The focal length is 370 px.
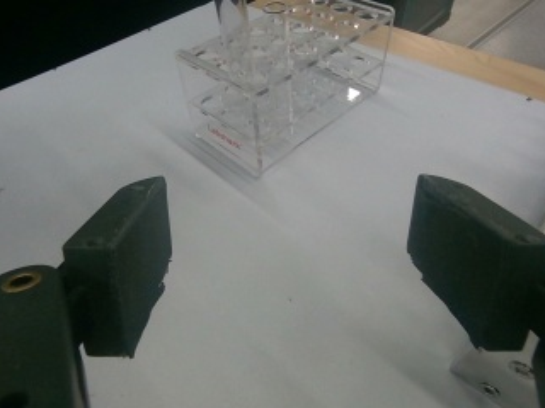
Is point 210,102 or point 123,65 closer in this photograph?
point 210,102

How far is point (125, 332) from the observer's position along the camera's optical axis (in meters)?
0.071

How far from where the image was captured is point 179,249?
0.236 meters

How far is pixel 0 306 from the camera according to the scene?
2.35 inches

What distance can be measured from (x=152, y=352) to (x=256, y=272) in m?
0.071

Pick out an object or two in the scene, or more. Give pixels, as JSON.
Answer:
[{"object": "clear rack", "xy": [286, 87]}]

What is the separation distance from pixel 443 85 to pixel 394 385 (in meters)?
0.277

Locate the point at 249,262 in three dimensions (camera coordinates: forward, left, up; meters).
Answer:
(0.227, 0.014, -0.036)

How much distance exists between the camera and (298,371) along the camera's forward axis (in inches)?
7.24

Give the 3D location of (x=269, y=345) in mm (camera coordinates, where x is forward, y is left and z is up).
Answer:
(193, 1, -74)

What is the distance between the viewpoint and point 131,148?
30.3 centimetres

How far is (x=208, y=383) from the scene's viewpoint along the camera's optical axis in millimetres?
181

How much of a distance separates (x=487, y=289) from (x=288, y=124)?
21.6cm

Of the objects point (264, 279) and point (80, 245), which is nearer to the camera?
point (80, 245)

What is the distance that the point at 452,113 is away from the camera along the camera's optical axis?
1.044 ft

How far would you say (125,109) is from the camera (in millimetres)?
342

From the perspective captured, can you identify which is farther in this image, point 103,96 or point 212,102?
point 103,96

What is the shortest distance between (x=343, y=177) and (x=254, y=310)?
0.120 m
